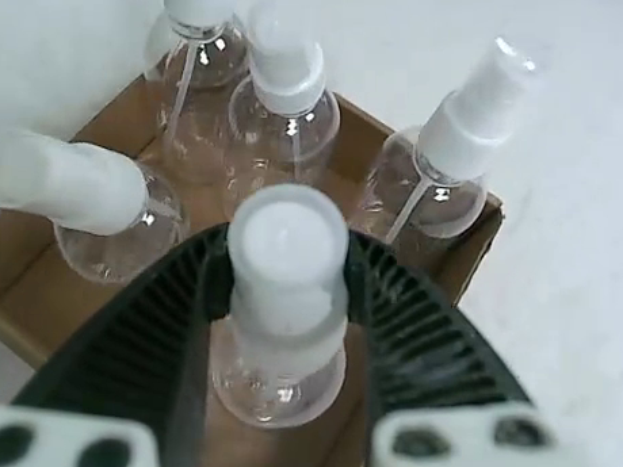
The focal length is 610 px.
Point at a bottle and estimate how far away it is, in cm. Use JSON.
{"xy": [282, 110], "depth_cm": 18.9}
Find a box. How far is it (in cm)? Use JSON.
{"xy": [8, 278], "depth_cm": 25.7}
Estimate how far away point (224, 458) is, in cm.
24.0
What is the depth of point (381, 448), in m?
0.074
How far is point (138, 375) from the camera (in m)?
0.088
